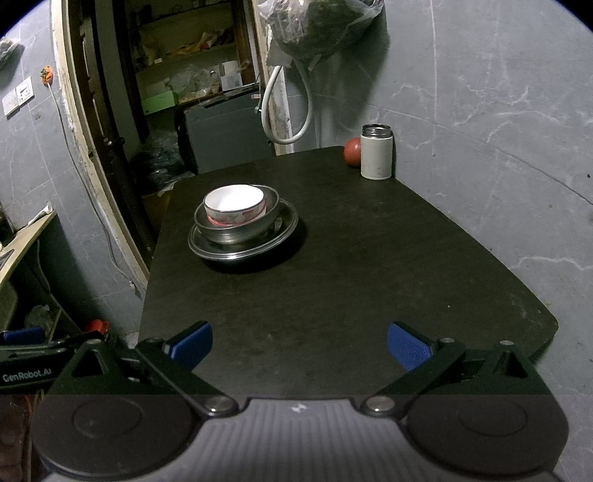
range delta the white steel-topped flask at (376, 152) minus the steel bowl at (237, 228) (inches) = 6.2
depth reading for the white bowl at (234, 200) (inches) = 14.6
extra depth of the spot at pixel (173, 109) over the dark table at (334, 289) (inches) = 52.9
viewer distance to the steel plate at (241, 250) (inches) = 13.9
viewer distance to the red round fruit at (352, 152) (inches) = 22.6
the spot at pixel (520, 306) depth value (inches) = 10.0
nearest pick (the spot at pixel (251, 32), the spot at pixel (366, 316)) = spot at pixel (366, 316)
farther object (the spot at pixel (153, 345) | the spot at pixel (195, 143)) = spot at pixel (195, 143)
